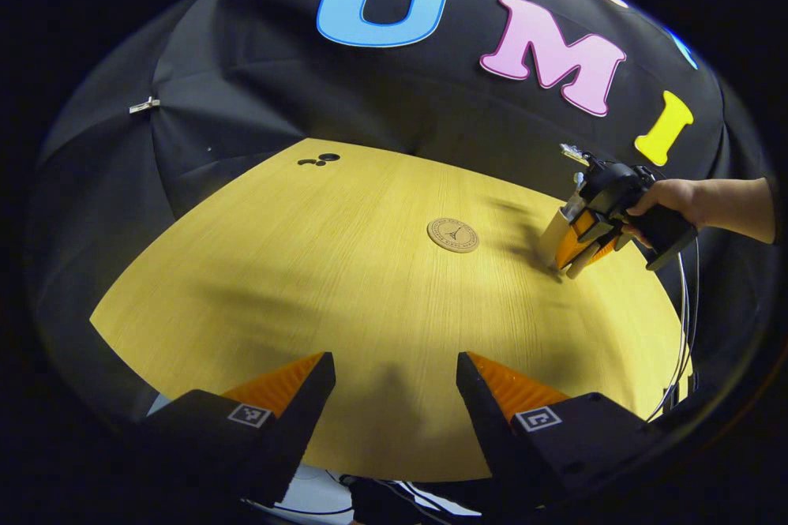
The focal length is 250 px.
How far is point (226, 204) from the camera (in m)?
0.371
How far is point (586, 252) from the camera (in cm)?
32.9
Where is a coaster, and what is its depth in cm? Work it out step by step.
Pixel: (452, 234)
Edge pixels: (427, 224), (477, 245)
Apparent span = sqrt((477 - 427)**2 + (245 - 224)**2) = 54 px
True span ~ 9.6 cm
Distance = focal length * true span / apparent span = 250 * 9.6 / 54 = 44.4 cm
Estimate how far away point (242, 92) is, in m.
0.456
